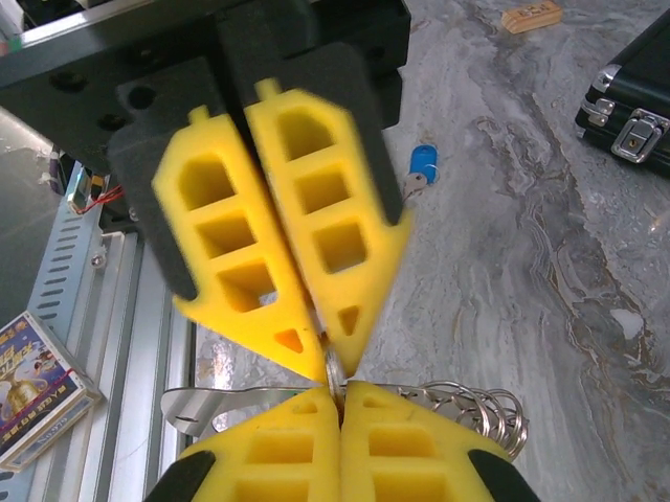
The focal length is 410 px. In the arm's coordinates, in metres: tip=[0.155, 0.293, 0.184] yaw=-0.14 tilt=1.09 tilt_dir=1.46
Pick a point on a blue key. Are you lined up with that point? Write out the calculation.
Blue key: at (422, 163)
Going straight down, the gripper lands at: (359, 493)
Error right in the picture ≈ 0.067 m
Error up in the picture ≈ 0.251 m
Picture right, in the arm's axes = (cos(yaw), sin(yaw)) = (cos(-0.14), sin(-0.14)) = (0.990, -0.140)
Picture up, in the arm's axes = (-sin(yaw), cos(yaw)) = (0.140, 0.990)
Move = error right * picture right + error up * picture up = 0.067 * (0.990, -0.140) + 0.251 * (0.140, 0.990) = (0.101, 0.239) m
New position = tip + move = (0.155, 0.293) + (0.101, 0.239) = (0.256, 0.532) m
Distance to move = sqrt(0.101^2 + 0.239^2) = 0.259 m
Lined up (within 0.02 m)? 0.259 >= 0.02, so no
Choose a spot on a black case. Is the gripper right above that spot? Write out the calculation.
Black case: at (628, 94)
Going straight down, the gripper lands at: (359, 493)
Error right in the picture ≈ 0.216 m
Error up in the picture ≈ 0.250 m
Picture right, in the arm's axes = (cos(yaw), sin(yaw)) = (cos(-0.14), sin(-0.14)) = (0.990, -0.140)
Picture up, in the arm's axes = (-sin(yaw), cos(yaw)) = (0.140, 0.990)
Move = error right * picture right + error up * picture up = 0.216 * (0.990, -0.140) + 0.250 * (0.140, 0.990) = (0.249, 0.217) m
New position = tip + move = (0.155, 0.293) + (0.249, 0.217) = (0.404, 0.510) m
Distance to move = sqrt(0.249^2 + 0.217^2) = 0.330 m
Lined up (within 0.02 m)? 0.330 >= 0.02, so no
